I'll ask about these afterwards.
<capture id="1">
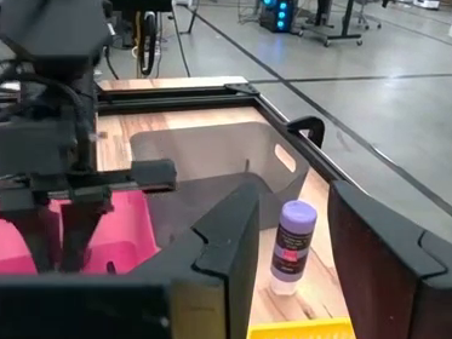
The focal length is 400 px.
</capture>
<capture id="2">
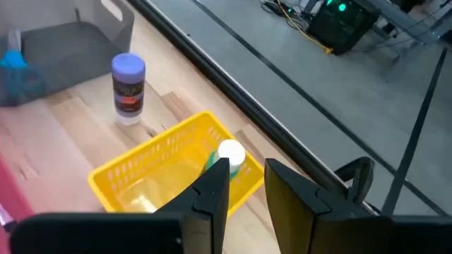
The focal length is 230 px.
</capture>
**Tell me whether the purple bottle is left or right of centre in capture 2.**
left

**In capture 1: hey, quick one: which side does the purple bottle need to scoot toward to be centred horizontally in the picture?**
left

